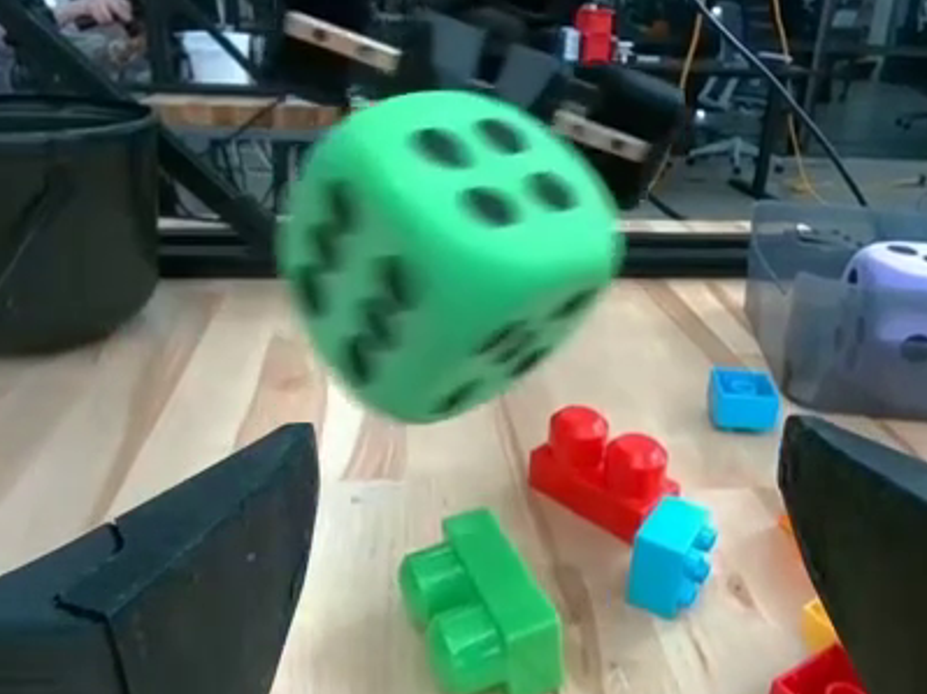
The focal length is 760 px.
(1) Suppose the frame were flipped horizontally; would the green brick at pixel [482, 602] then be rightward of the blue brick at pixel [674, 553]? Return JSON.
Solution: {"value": "yes"}
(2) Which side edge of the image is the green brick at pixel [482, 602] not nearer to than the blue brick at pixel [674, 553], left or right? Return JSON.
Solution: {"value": "right"}
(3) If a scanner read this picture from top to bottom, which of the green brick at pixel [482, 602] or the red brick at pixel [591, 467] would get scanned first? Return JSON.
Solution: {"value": "the red brick"}
